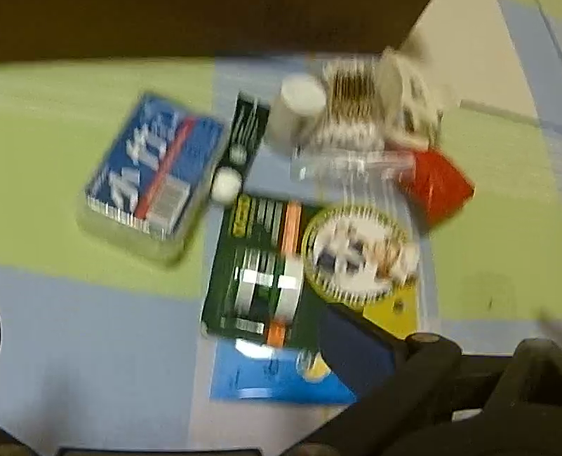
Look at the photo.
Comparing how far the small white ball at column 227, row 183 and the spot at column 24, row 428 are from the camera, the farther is the small white ball at column 227, row 183.
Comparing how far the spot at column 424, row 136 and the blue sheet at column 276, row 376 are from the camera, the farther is the spot at column 424, row 136.
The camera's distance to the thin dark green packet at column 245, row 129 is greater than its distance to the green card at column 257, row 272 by 0.06 m.
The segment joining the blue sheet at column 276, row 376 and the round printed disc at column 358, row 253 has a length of 0.08 m.
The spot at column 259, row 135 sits 0.32 m from the camera.
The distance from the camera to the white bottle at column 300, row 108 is 0.28 m.
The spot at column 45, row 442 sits 0.21 m from the camera.
